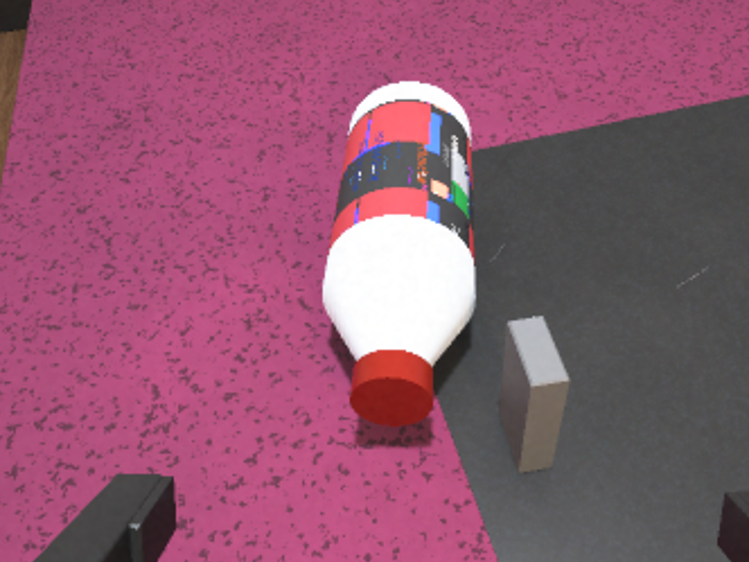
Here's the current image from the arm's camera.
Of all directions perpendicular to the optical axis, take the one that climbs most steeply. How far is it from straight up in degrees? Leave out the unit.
44
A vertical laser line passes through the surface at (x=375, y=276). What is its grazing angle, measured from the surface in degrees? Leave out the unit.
57
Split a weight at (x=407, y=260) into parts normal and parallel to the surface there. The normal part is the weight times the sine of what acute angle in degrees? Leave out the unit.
60
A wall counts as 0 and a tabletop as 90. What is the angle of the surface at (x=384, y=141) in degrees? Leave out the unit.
74
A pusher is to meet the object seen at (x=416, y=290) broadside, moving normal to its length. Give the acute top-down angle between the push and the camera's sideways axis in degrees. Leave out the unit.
8
